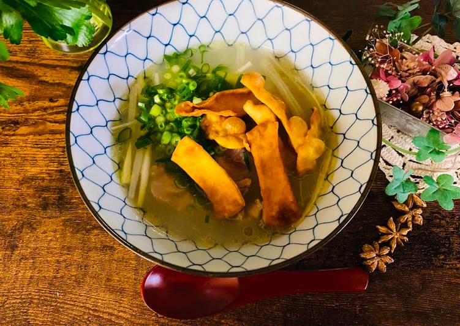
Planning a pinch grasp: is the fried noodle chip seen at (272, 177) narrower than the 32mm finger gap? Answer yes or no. Yes.
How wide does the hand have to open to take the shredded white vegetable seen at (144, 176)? 6mm.
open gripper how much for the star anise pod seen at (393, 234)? 22mm.
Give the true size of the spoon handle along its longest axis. 85mm.
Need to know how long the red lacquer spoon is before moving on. 150mm.
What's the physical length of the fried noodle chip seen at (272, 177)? 70mm.
